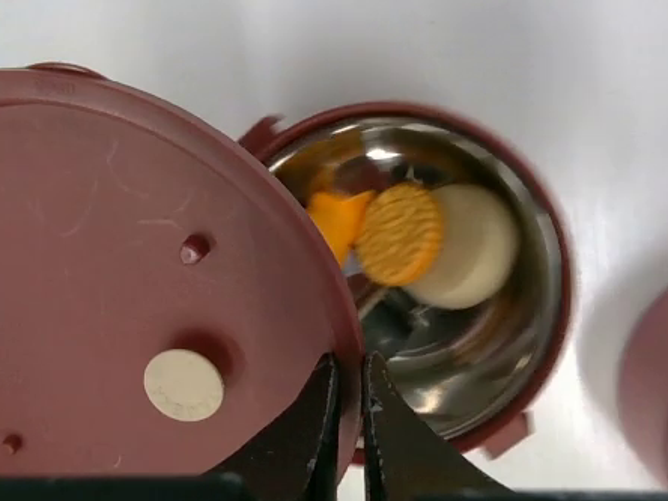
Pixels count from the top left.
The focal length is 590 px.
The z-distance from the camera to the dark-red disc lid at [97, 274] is 14.4cm.
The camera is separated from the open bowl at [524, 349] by 24.0cm.
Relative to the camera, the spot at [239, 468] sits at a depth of 7.7cm.
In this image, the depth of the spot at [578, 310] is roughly 30.8cm.
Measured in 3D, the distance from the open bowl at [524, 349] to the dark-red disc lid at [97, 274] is 17.0cm.
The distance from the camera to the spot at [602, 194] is 29.9cm.
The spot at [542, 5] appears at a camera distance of 29.0cm.
